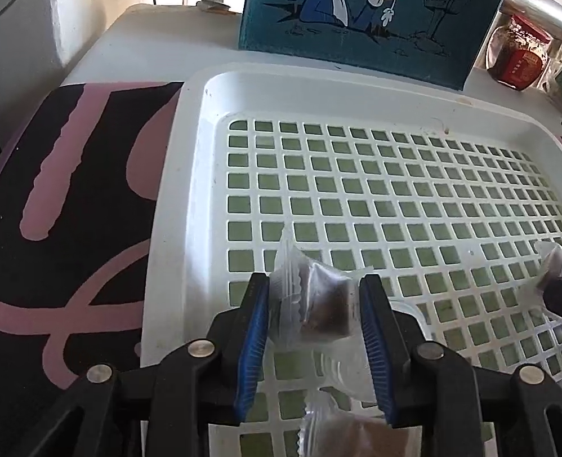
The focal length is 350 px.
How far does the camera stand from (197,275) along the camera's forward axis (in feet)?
0.430

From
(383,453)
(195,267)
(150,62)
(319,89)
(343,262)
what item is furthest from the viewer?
(150,62)

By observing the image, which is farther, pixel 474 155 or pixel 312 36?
pixel 312 36

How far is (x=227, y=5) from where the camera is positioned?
333 millimetres

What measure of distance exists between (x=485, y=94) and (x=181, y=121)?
368 millimetres

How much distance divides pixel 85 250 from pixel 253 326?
10.5cm

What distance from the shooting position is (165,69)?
25.2 cm

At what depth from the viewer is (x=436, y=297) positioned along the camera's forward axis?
6.12 inches

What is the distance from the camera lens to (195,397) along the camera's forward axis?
0.216 feet

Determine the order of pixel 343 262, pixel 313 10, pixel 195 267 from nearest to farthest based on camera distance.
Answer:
pixel 195 267 < pixel 343 262 < pixel 313 10

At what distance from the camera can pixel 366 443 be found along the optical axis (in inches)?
3.80

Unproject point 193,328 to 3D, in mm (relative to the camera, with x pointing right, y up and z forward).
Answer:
(-31, -36, 116)

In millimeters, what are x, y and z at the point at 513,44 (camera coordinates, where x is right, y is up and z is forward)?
(310, 241, 337)

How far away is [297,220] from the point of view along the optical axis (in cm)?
17.1

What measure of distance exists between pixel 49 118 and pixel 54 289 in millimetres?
134

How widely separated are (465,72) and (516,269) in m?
0.256

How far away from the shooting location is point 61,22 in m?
0.230

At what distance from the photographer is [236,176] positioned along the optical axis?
0.181 meters

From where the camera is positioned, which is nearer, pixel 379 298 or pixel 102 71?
pixel 379 298

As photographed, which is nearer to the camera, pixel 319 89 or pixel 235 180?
pixel 235 180

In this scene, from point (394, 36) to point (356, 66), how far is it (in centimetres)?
5.2

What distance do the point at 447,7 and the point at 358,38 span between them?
0.103m

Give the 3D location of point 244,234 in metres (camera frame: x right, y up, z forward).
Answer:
(-0.017, -0.003, 0.161)
